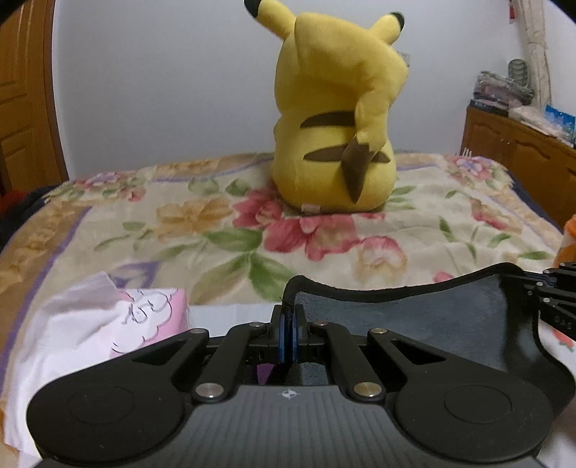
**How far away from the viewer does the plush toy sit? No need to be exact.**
roughly 0.38 metres

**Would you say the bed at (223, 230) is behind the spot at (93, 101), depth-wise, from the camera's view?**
nope

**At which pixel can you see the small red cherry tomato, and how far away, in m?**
I can't answer that: there isn't a small red cherry tomato in the photo.

